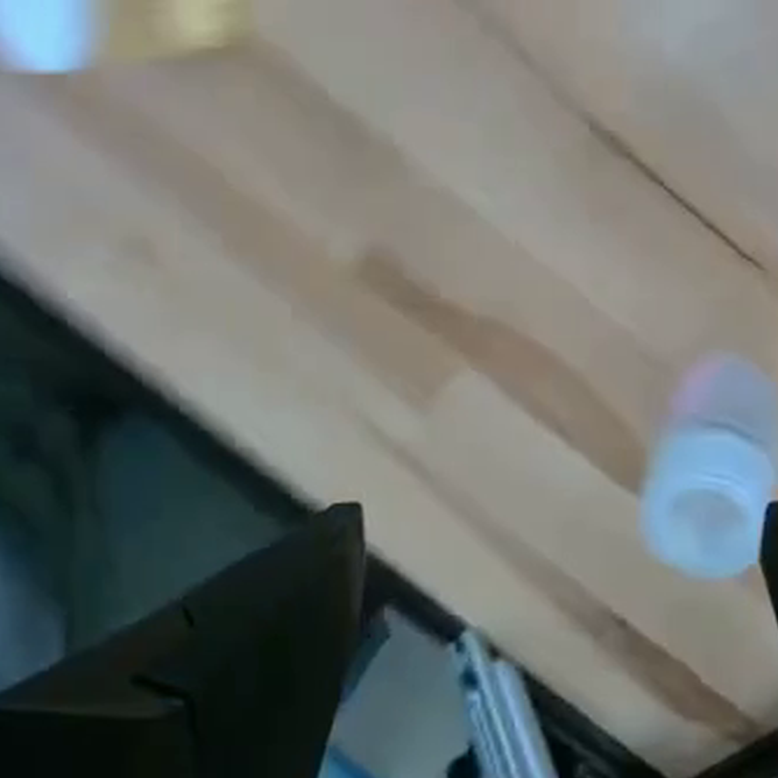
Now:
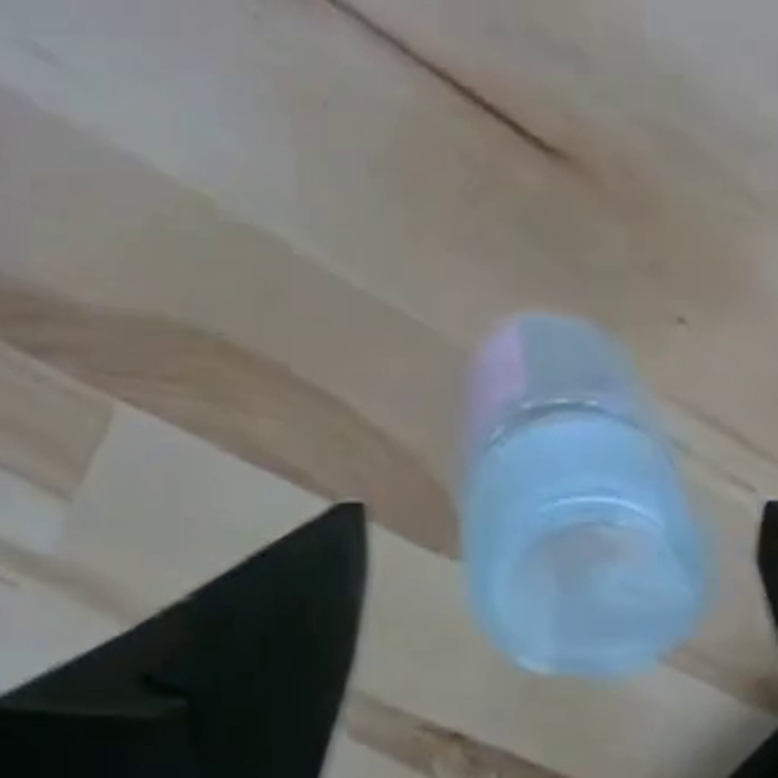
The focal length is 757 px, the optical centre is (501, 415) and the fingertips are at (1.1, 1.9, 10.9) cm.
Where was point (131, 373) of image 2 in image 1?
[476, 350]
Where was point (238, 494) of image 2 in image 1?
[517, 432]
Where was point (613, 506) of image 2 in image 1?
[729, 487]
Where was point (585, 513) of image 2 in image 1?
[712, 486]
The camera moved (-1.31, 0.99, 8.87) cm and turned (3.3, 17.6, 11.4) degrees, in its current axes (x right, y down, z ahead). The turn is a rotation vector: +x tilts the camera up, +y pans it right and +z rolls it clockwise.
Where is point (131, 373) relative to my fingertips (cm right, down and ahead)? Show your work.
Match in image 1: (476, 350)
Lens distortion: small
Without the rotation = (476, 350) rotated by (-3.3, -17.6, -11.4) degrees = (226, 422)
Disparity in x = 226 - 131 = 95 px
Pixels from centre = 226 - 501 = -275 px
Depth = (focal length · move right - pixels from centre · move ahead) / disparity = (757 · (-1.31) - (-275) · 8.87) / 95 = (-991.67 - (-2439.25)) / 95 = 1447.58 / 95 = 15.2 cm
Right of the camera = (x - centre x) · depth / focal length = (131 - 501) · 15.2 / 757 = -7.4 cm
Down from the camera = (y - centre y) · depth / focal length = (373 - 415) · 15.2 / 757 = -0.8 cm
Offset = (right, down, depth) - fingertips = (-7.4, -0.8, 15.2) - (1.1, 1.9, 10.9) = (-8.5, -2.7, 4.3) cm
Between the fingers? no
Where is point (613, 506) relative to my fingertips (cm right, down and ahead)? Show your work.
Match in image 1: (729, 487)
Lens distortion: small
Without the rotation = (729, 487) rotated by (-3.3, -17.6, -11.4) degrees = (505, 505)
Disparity in x = 505 - 613 = -108 px
Pixels from centre = 505 - 501 = 4 px
Depth = (focal length · move right - pixels from centre · move ahead) / disparity = (757 · (-1.31) - 4 · 8.87) / (-108) = (-991.67 - 35.48) / (-108) = -1027.15 / (-108) = 9.5 cm
Right of the camera = (x - centre x) · depth / focal length = (613 - 501) · 9.5 / 757 = 1.4 cm
Down from the camera = (y - centre y) · depth / focal length = (506 - 415) · 9.5 / 757 = 1.1 cm
Offset = (right, down, depth) - fingertips = (1.4, 1.1, 9.5) - (1.1, 1.9, 10.9) = (0.3, -0.8, -1.4) cm
Between the fingers? maybe
